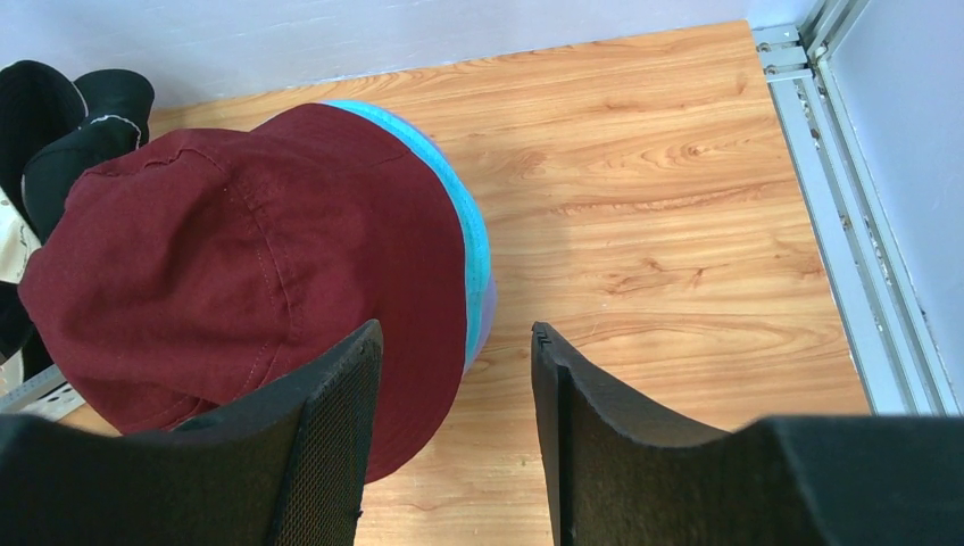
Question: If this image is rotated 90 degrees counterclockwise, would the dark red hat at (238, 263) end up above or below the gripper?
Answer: Below.

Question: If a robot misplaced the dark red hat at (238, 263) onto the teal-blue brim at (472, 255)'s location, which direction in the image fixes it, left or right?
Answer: Left.

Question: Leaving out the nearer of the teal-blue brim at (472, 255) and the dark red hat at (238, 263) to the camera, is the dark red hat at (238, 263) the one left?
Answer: No.

